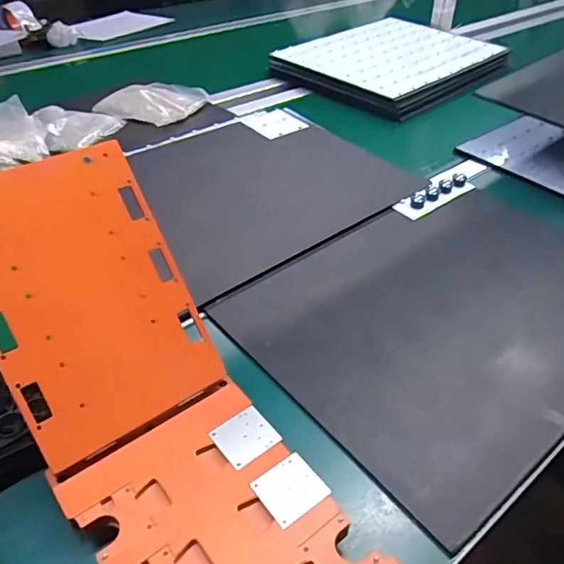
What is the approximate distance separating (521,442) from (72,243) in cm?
43.3

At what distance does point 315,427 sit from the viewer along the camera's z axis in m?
0.488

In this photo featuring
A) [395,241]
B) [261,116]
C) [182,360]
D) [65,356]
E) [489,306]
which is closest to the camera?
[65,356]

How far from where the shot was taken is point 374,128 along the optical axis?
1.032m

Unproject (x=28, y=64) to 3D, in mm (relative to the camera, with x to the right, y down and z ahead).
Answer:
(-633, -542, 1298)

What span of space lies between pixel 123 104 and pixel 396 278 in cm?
64.7

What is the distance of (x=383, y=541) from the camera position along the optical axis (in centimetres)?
41.4

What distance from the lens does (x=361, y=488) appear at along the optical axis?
0.446 m

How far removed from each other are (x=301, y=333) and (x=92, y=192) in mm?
260

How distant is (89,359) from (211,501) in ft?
0.490

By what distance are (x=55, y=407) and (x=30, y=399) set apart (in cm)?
1.9

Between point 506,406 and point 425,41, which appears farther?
point 425,41

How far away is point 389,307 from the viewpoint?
0.604 metres

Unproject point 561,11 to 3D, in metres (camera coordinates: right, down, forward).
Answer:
(0.880, -0.851, 1.634)

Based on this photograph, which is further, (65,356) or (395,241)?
(395,241)

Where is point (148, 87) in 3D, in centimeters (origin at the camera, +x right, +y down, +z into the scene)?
(-26.3, -38.1, 101.8)

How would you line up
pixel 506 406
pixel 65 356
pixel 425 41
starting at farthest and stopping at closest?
pixel 425 41, pixel 506 406, pixel 65 356

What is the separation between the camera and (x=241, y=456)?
16.76 inches

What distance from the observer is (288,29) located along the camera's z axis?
227.3 centimetres

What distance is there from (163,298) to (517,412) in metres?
0.356

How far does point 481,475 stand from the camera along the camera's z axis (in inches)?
17.83

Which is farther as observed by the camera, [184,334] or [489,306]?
[489,306]

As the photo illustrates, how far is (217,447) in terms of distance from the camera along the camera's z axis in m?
0.432
